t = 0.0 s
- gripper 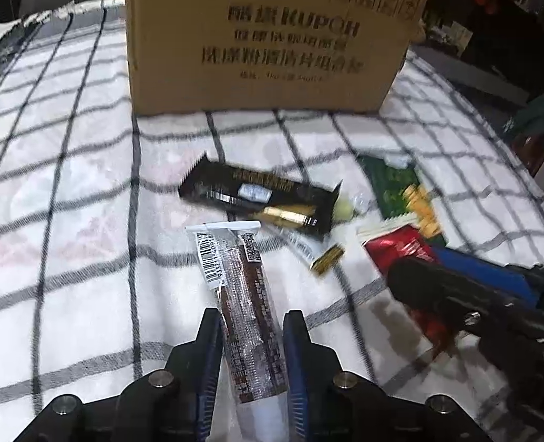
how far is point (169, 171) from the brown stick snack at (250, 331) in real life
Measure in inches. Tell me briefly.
Roughly 5.2 inches.
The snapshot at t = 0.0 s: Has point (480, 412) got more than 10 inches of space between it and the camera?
no
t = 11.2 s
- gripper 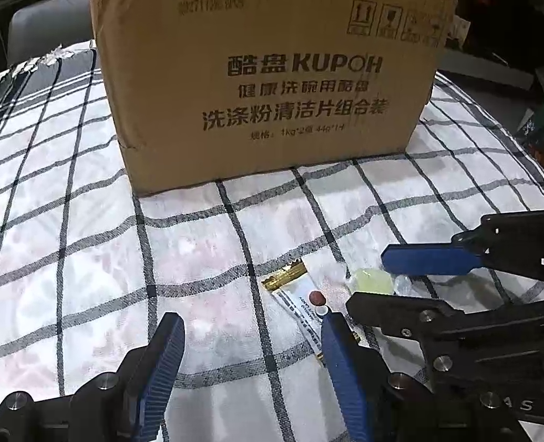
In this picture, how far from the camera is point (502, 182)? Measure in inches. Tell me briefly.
That's 10.7 inches.
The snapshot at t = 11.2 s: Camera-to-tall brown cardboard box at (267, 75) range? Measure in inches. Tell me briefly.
Around 6.8 inches.
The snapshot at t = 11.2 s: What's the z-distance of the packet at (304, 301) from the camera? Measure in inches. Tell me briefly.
I'd estimate 6.8 inches.
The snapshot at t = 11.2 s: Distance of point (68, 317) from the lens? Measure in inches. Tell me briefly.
About 5.9 inches from the camera.
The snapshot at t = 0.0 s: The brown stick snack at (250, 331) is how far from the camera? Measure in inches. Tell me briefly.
Its depth is about 4.4 inches.
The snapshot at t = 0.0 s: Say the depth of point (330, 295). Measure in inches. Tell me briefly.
Around 6.8 inches.
